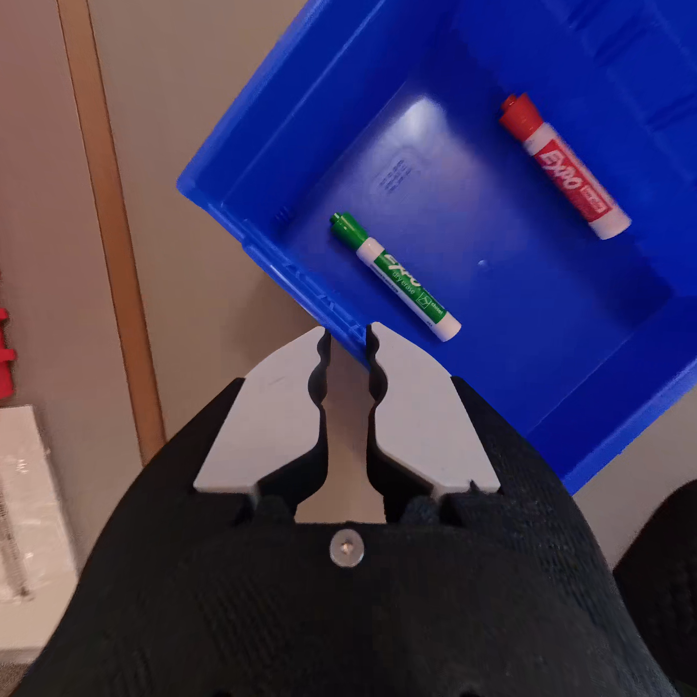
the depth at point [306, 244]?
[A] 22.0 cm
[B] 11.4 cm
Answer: [A] 22.0 cm
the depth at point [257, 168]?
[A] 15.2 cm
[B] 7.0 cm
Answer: [A] 15.2 cm
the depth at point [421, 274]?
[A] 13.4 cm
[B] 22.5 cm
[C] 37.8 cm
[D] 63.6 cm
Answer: [B] 22.5 cm
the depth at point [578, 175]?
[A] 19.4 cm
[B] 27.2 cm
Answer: [A] 19.4 cm
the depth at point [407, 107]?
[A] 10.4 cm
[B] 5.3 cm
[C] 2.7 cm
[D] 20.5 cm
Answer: [D] 20.5 cm
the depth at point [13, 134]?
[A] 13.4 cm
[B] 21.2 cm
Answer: [B] 21.2 cm
